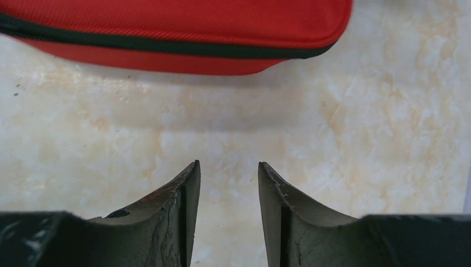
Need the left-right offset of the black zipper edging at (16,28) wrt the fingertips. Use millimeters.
Left by 108 mm
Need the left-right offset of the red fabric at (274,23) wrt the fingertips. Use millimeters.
Right by 28 mm
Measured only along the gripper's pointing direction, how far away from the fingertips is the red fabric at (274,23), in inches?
2.6 in
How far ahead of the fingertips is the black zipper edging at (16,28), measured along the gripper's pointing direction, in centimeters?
4.0 cm
